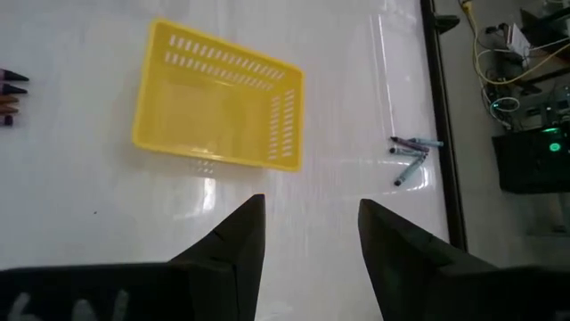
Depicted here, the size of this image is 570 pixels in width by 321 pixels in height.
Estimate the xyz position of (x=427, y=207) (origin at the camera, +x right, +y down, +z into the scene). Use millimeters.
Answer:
(230, 76, 478)

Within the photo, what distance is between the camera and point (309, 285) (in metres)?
0.335

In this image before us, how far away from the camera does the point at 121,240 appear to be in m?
0.251

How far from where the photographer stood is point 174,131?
0.287m

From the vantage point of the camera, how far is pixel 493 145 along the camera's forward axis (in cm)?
206.8

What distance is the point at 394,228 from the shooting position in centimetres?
8.2

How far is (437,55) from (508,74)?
2072 millimetres

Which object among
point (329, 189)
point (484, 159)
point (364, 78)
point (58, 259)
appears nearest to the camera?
point (58, 259)

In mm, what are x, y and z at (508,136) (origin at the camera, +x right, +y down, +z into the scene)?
(1551, -175, 2014)

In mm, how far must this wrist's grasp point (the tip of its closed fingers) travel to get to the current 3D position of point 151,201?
213

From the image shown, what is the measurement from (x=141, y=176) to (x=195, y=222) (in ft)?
0.222

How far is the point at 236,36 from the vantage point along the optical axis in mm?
347

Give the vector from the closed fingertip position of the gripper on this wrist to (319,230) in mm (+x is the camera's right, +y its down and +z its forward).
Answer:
(27, 67, 250)

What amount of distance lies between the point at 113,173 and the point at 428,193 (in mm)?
460

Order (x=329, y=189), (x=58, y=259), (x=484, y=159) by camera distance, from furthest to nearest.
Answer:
(x=484, y=159) → (x=329, y=189) → (x=58, y=259)

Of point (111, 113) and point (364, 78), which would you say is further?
point (364, 78)

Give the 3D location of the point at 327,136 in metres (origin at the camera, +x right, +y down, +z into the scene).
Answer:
(0.052, -0.034, 0.396)

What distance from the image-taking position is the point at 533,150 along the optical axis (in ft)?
6.186

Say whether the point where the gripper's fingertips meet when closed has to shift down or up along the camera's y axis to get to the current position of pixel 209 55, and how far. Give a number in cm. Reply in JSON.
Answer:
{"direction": "up", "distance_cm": 12.3}

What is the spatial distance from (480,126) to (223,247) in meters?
2.402

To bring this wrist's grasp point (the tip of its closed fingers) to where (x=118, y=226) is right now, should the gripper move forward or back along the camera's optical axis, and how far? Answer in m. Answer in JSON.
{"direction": "forward", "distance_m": 0.142}

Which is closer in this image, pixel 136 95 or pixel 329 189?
pixel 136 95

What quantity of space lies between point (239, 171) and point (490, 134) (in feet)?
7.617

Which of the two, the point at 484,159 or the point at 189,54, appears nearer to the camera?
the point at 189,54

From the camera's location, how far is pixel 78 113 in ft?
0.820

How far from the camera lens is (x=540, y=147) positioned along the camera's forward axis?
6.098 ft

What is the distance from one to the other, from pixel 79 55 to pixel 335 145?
0.982ft
